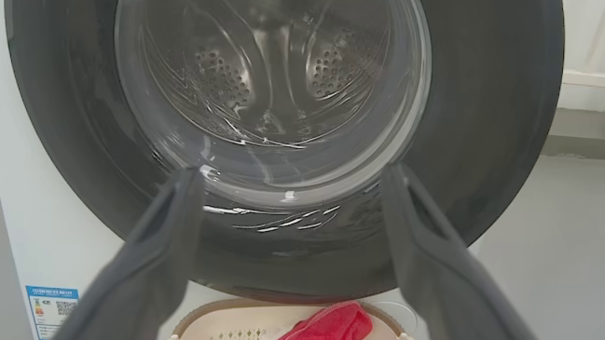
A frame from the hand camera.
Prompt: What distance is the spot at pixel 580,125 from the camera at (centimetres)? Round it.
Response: The spot at pixel 580,125 sits about 154cm away.

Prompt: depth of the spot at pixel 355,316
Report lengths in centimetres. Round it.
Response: Estimated at 57cm.

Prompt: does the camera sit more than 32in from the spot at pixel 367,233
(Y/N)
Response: N.

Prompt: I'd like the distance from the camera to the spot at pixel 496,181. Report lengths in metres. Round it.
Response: I'd say 0.41m.

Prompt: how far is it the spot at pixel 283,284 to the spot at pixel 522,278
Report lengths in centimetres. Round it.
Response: About 62cm apart.

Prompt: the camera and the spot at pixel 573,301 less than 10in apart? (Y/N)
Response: N.

